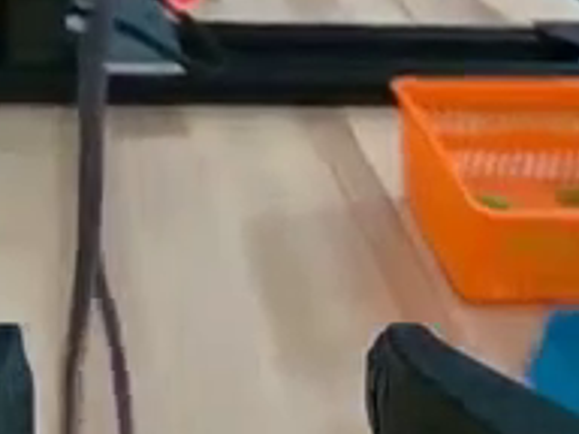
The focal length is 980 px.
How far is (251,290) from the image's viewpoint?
0.433m

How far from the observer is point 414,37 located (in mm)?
636

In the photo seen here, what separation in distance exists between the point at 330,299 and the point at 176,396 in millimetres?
93

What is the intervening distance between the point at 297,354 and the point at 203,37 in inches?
9.28

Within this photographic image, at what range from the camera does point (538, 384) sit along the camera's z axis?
33.8 cm

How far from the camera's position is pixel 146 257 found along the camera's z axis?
0.439 meters

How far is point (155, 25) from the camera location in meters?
0.567

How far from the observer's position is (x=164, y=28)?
0.571 meters

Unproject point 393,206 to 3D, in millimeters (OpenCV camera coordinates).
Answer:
(49, -6, 505)

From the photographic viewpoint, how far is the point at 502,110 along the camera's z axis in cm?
50.9

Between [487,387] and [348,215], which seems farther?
[348,215]

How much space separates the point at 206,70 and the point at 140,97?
0.135ft

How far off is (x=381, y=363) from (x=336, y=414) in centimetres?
28.1

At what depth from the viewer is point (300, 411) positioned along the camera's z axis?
0.378 metres

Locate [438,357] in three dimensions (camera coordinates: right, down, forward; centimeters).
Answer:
(1.4, 1.4, 10.0)
